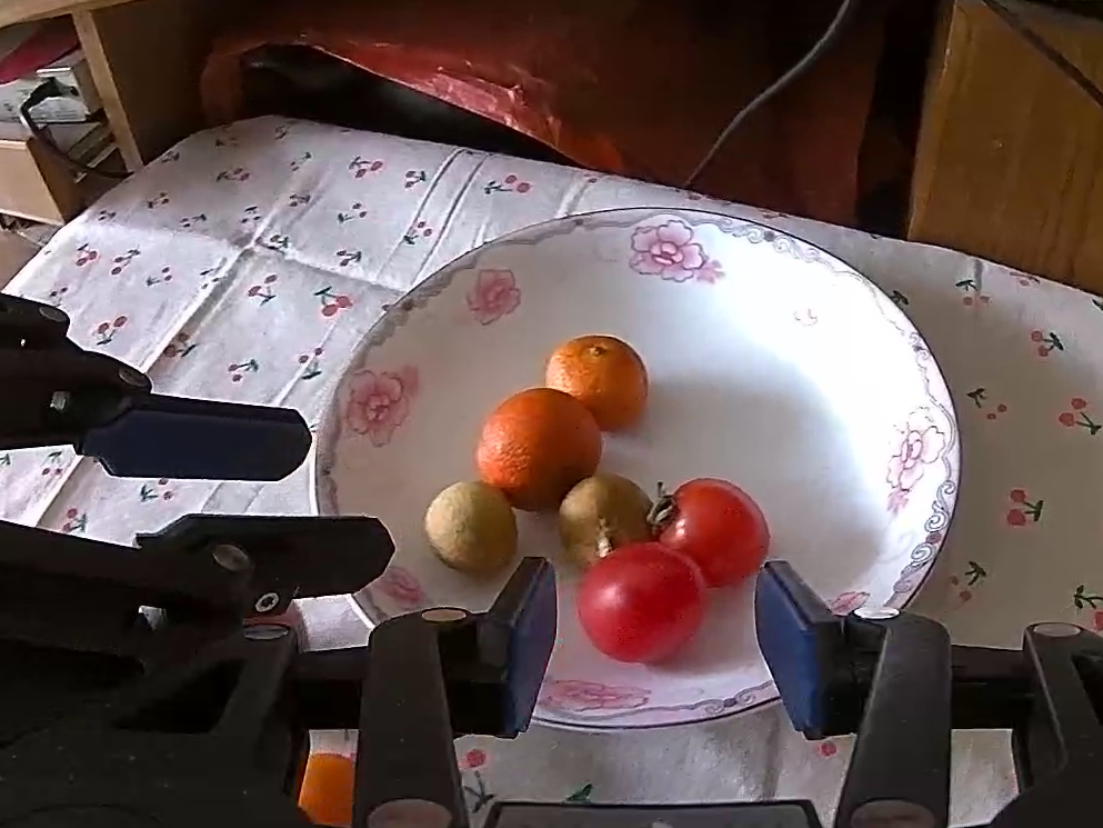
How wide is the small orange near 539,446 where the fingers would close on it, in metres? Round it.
0.03 metres.
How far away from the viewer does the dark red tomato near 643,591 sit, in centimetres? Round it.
19 centimetres.
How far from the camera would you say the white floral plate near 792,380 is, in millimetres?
266 millimetres.
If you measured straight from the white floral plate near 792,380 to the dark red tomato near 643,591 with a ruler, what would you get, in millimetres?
103 millimetres.
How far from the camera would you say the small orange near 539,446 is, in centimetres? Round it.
22 centimetres.
